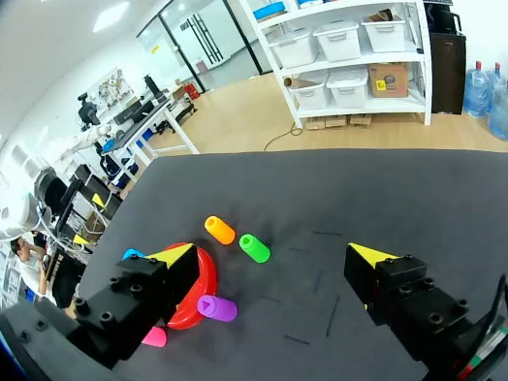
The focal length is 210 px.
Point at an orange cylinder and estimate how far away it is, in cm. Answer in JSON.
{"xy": [215, 226], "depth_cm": 31.6}
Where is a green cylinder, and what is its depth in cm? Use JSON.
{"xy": [252, 245], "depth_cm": 26.8}
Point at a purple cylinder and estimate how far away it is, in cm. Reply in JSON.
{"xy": [219, 308], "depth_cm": 22.1}
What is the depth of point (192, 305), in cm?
25.5
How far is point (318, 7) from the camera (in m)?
0.89
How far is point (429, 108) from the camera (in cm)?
110.9
